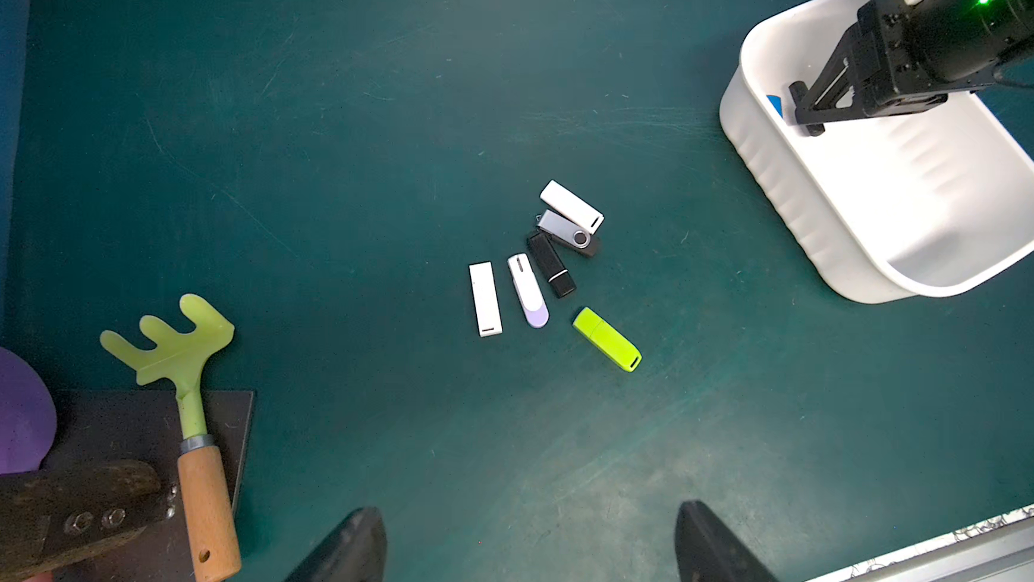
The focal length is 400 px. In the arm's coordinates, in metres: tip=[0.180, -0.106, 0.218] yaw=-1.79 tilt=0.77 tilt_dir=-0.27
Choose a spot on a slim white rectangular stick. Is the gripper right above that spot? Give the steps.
Slim white rectangular stick: at (485, 297)
Where the gripper would land: (520, 430)
Offset right in the picture ≈ -0.029 m
Offset up in the picture ≈ 0.093 m
Picture right, in the arm's axes = (cos(yaw), sin(yaw)) = (cos(-1.79), sin(-1.79)) = (-0.217, -0.976)
Picture up, in the arm's axes = (-sin(yaw), cos(yaw)) = (0.976, -0.217)
Move = offset right * picture right + offset up * picture up = -0.029 * (-0.217, -0.976) + 0.093 * (0.976, -0.217) = (0.097, 0.008) m
Target = tip + move = (0.180, -0.106) + (0.097, 0.008) = (0.277, -0.098) m
Length of the move = sqrt(0.097^2 + 0.008^2) = 0.097 m
Lined up (within 0.02 m)? 0.097 >= 0.02, so no
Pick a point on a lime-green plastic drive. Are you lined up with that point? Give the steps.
Lime-green plastic drive: at (596, 329)
Where the gripper would land: (520, 430)
Offset right in the picture ≈ 0.058 m
Offset up in the picture ≈ 0.069 m
Picture right, in the arm's axes = (cos(yaw), sin(yaw)) = (cos(-1.79), sin(-1.79)) = (-0.217, -0.976)
Picture up, in the arm's axes = (-sin(yaw), cos(yaw)) = (0.976, -0.217)
Move = offset right * picture right + offset up * picture up = 0.058 * (-0.217, -0.976) + 0.069 * (0.976, -0.217) = (0.055, -0.072) m
Target = tip + move = (0.180, -0.106) + (0.055, -0.072) = (0.235, -0.178) m
Length of the move = sqrt(0.055^2 + (-0.072)^2) = 0.091 m
Lined up (within 0.02 m)? 0.091 >= 0.02, so no
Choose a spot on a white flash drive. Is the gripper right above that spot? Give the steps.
White flash drive: at (528, 292)
Where the gripper would land: (520, 430)
Offset right in the picture ≈ 0.005 m
Offset up in the picture ≈ 0.096 m
Picture right, in the arm's axes = (cos(yaw), sin(yaw)) = (cos(-1.79), sin(-1.79)) = (-0.217, -0.976)
Picture up, in the arm's axes = (-sin(yaw), cos(yaw)) = (0.976, -0.217)
Move = offset right * picture right + offset up * picture up = 0.005 * (-0.217, -0.976) + 0.096 * (0.976, -0.217) = (0.093, -0.026) m
Target = tip + move = (0.180, -0.106) + (0.093, -0.026) = (0.273, -0.132) m
Length of the move = sqrt(0.093^2 + (-0.026)^2) = 0.097 m
Lined up (within 0.02 m)? 0.097 >= 0.02, so no
